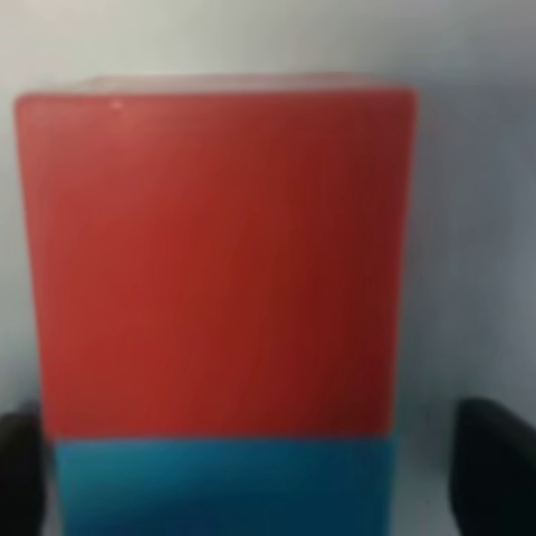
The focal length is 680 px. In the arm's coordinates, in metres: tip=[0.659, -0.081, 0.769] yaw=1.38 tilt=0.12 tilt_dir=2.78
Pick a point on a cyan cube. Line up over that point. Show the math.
Cyan cube: at (220, 486)
Spot straight below the gripper: (230, 438)
Gap right in the image ~ -0.004 m
Gap up in the image ~ 0.008 m (measured in the arm's xy plane; from this camera angle, the point appears below the landing spot)
Image right, in the arm's axes = (cos(yaw), sin(yaw)) = (cos(1.38), sin(1.38)) = (0.190, 0.982)
Image up, in the arm's axes = (-sin(yaw), cos(yaw)) = (-0.982, 0.190)
Move = gap right * image right + gap up * image up = -0.004 * (0.190, 0.982) + 0.008 * (-0.982, 0.190) = (-0.009, -0.002) m
New position = tip + move = (0.659, -0.081) + (-0.009, -0.002) = (0.650, -0.083) m
Distance to move = sqrt((-0.009)**2 + (-0.002)**2) = 0.009 m
Lined up before moving (within 0.02 m)? 0.009 < 0.02, so yes
